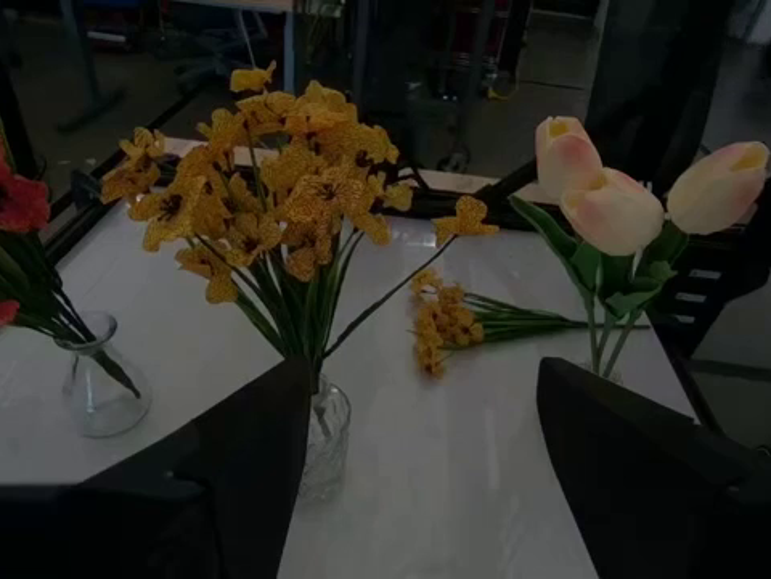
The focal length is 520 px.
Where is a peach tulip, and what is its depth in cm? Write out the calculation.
Location: (717, 190)
Opposite edges: (697, 162), (746, 211)
Span in the image = sqrt((746 - 697)**2 + (211 - 162)**2) = 69 px
True span ~ 2.9 cm
Distance from the camera = focal length * true span / span in the image = 520 * 2.9 / 69 = 21.9 cm
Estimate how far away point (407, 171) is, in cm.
81.9
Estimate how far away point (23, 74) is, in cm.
345.3
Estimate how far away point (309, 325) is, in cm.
28.5
